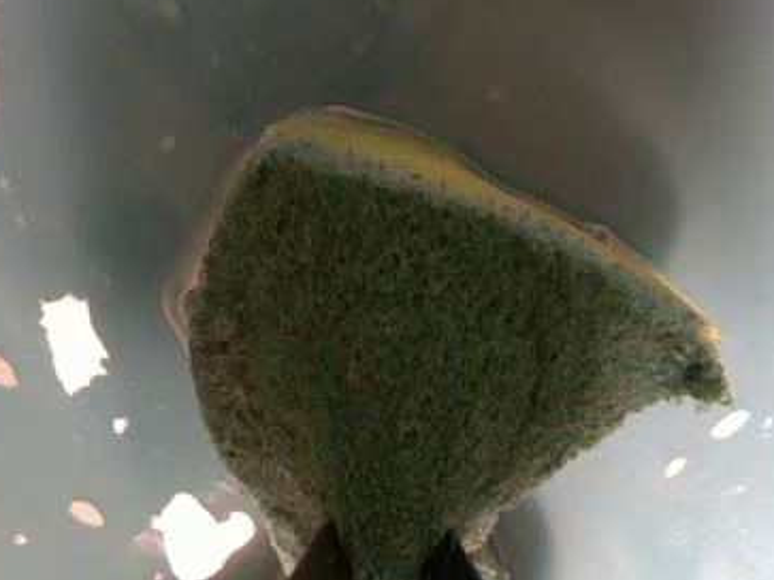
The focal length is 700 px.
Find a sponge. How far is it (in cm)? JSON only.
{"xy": [423, 337], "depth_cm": 8.2}
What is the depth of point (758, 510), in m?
0.129
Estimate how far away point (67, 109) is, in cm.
8.7
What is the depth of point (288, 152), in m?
0.081
